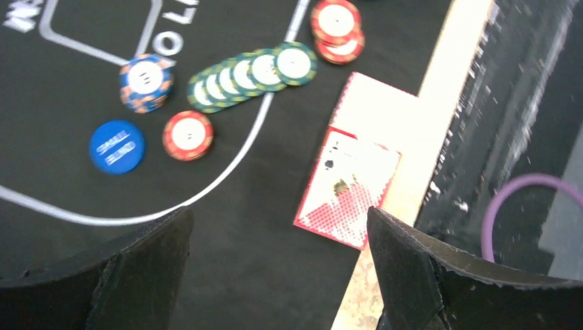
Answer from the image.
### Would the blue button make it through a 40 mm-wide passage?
no

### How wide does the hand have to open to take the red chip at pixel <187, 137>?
Something like 44 mm.

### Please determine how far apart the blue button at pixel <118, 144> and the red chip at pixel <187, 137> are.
Estimated: 69 mm.

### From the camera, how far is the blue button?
The camera is 268 mm from the blue button.

